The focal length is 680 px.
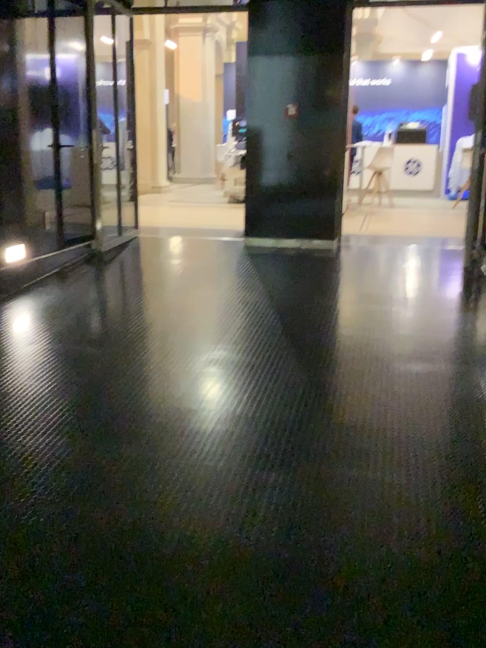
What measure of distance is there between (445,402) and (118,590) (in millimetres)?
1898

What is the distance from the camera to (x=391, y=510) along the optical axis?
271 cm

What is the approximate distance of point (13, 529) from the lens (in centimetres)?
256

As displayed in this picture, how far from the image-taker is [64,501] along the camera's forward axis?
2708mm

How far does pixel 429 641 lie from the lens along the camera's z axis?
2.07 m

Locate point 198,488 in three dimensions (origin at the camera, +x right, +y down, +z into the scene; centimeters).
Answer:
(-19, 68, 284)

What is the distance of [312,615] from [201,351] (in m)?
2.34

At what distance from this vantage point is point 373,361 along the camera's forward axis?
3.93 meters

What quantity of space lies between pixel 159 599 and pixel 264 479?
814mm

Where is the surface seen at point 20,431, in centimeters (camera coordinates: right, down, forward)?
(-109, 52, 334)

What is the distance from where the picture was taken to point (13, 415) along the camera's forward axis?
3.49 m

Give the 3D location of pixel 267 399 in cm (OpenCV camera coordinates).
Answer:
(14, 41, 371)

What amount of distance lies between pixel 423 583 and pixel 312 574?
0.37m

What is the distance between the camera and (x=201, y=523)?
8.55 feet

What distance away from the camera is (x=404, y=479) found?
2898 millimetres

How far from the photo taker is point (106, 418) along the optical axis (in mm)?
3534
